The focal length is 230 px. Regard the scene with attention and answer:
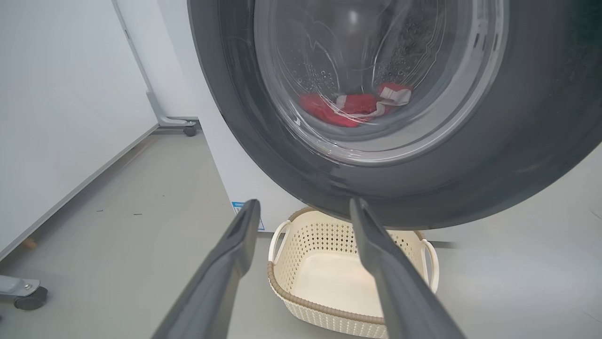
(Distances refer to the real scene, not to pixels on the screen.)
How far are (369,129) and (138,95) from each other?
0.986 m

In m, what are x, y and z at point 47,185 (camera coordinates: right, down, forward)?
(-0.749, 0.017, 0.636)

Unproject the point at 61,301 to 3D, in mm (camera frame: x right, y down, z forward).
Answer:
(-548, 278, 488)

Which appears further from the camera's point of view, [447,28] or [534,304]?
[534,304]

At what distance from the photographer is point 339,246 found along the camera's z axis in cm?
54.0

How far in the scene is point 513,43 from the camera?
0.863 ft

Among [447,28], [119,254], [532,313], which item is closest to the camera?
[447,28]

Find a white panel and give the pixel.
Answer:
(61, 108)

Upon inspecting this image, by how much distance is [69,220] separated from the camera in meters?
0.680

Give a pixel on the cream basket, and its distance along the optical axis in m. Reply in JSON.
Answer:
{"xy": [329, 268], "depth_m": 0.530}

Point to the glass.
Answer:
[353,105]

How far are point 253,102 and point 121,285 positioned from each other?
532 millimetres

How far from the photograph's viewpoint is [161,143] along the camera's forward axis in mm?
996

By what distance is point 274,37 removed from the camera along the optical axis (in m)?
0.327

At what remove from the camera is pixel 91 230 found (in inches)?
25.40

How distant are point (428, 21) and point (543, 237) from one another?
61.4 cm

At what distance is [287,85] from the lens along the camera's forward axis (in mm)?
380

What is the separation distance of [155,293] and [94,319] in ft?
0.416

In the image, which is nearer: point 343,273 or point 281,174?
point 281,174

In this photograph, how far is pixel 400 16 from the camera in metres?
0.324
